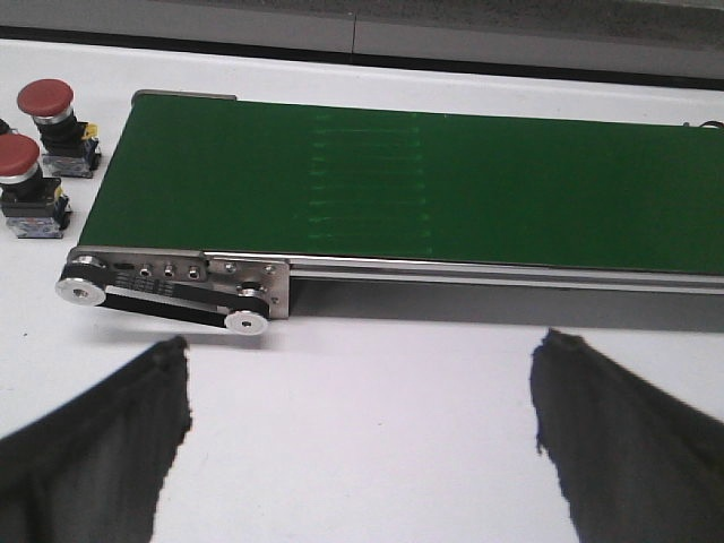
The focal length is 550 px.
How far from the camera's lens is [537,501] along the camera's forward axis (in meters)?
0.333

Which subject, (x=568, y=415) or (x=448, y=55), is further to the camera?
(x=448, y=55)

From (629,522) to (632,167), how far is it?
386mm

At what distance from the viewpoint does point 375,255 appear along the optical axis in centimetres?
34.9

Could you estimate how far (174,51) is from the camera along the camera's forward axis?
57.9 cm

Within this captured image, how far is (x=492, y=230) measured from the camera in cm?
37.0

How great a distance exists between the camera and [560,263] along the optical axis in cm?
35.7

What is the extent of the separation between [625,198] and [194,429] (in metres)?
0.329

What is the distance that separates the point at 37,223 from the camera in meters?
0.407

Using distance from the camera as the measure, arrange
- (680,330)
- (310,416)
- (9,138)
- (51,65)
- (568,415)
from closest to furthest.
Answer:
(568,415)
(310,416)
(9,138)
(680,330)
(51,65)

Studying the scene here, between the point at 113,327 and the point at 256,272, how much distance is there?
0.374 ft

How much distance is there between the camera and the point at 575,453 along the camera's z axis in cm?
9.7

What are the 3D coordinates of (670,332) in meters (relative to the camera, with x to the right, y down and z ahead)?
(0.227, 0.063, 0.414)

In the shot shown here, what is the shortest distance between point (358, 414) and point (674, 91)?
1.649 feet

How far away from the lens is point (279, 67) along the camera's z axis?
0.577m

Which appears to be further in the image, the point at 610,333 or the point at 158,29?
the point at 158,29

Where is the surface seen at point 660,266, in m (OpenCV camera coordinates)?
(0.192, 0.013, 0.362)

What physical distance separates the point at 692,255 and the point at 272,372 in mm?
289

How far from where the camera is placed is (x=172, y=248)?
338 mm

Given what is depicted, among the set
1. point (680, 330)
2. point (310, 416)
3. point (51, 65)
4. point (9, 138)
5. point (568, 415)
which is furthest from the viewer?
point (51, 65)

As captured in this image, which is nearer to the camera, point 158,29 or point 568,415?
point 568,415

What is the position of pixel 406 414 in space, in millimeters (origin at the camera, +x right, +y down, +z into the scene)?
(28, 109, 360)

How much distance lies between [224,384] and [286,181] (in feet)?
0.463
